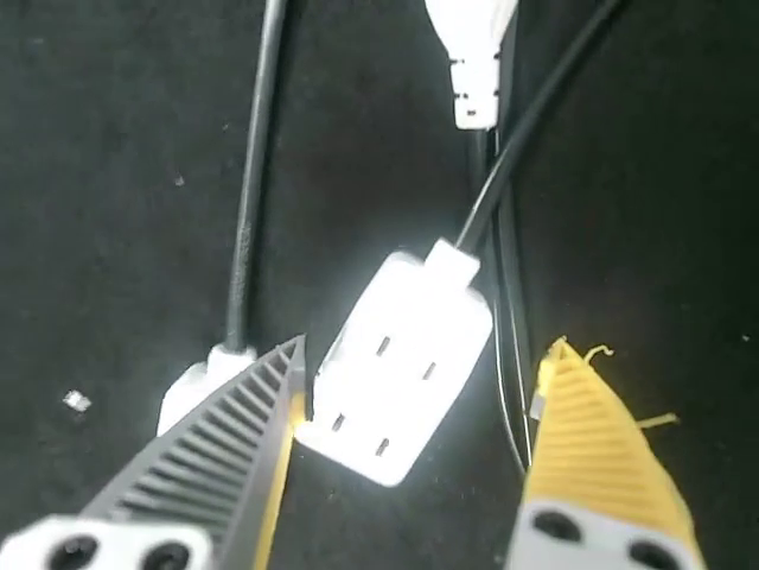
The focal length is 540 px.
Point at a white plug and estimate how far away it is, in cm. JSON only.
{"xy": [399, 362], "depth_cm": 11.5}
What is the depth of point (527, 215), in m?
0.123
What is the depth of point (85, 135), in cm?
12.9
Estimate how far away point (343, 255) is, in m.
0.130
